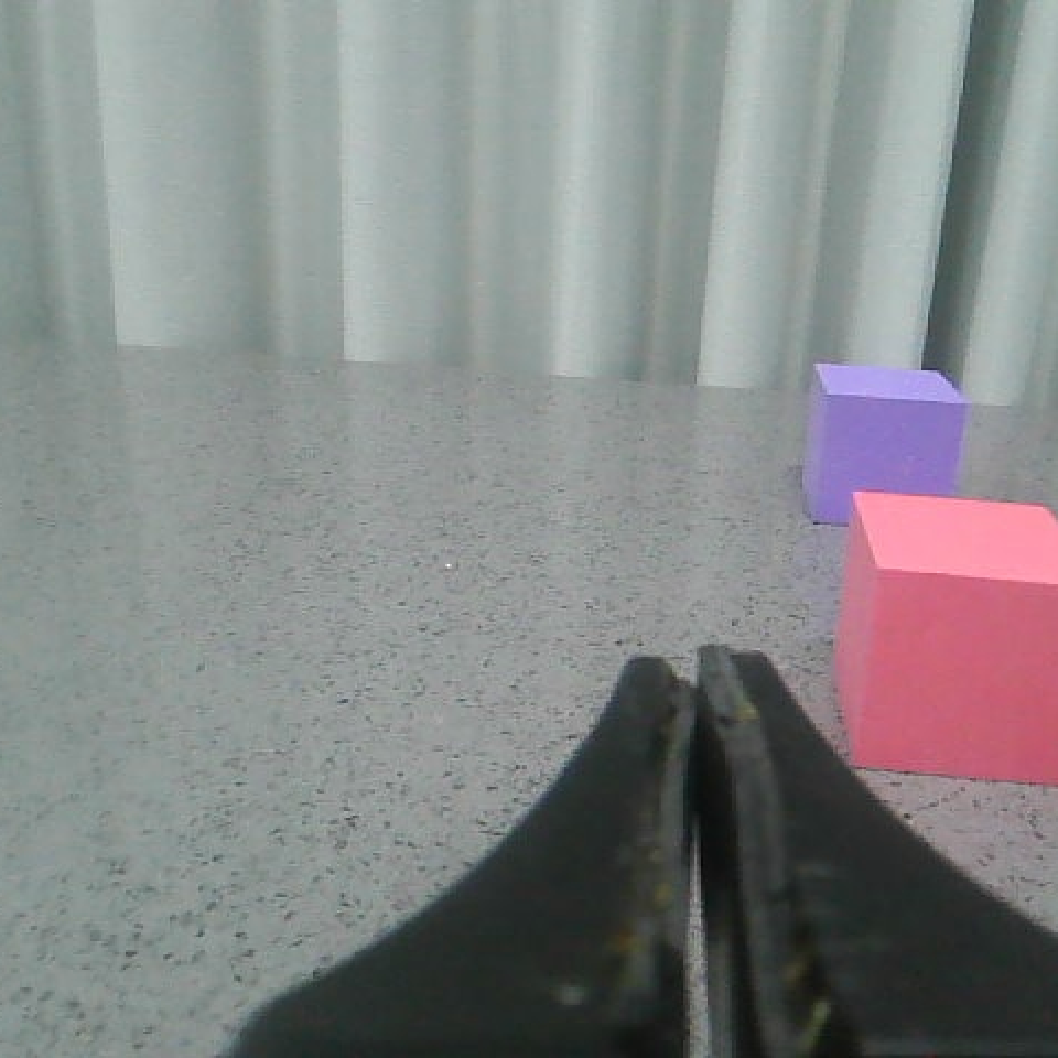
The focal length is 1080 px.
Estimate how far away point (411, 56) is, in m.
0.653
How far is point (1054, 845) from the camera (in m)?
0.273
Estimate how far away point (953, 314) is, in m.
0.721
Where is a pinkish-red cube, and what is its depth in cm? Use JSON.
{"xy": [970, 596], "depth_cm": 28.1}
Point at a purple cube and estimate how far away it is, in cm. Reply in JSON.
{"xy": [882, 424], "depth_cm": 46.5}
